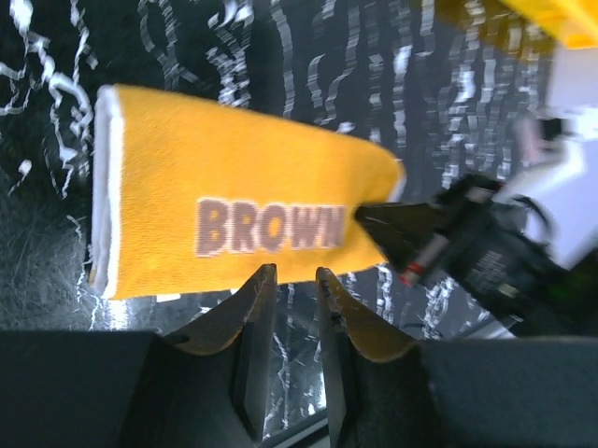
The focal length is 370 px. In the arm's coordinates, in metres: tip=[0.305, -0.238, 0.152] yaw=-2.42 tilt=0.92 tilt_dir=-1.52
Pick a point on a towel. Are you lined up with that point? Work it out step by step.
Towel: pixel (212, 191)
Where the gripper would land if lowered straight down: (191, 231)
Offset right in the image: about 0.016 m
Offset up in the image: about 0.024 m
Image right, in the arm's axes = (cos(yaw), sin(yaw)) = (cos(-2.42), sin(-2.42)) = (-0.751, -0.661)
Image up, in the arm's axes = (-sin(yaw), cos(yaw)) = (0.661, -0.751)
Move = offset right * image right + offset up * image up = 0.016 * (-0.751, -0.661) + 0.024 * (0.661, -0.751) = (0.004, -0.029) m
Target = tip + move = (0.305, -0.238) + (0.004, -0.029) = (0.309, -0.267) m
Distance to move = sqrt(0.004^2 + (-0.029)^2) = 0.029 m
Lined up (within 0.02 m)? 0.029 >= 0.02, so no
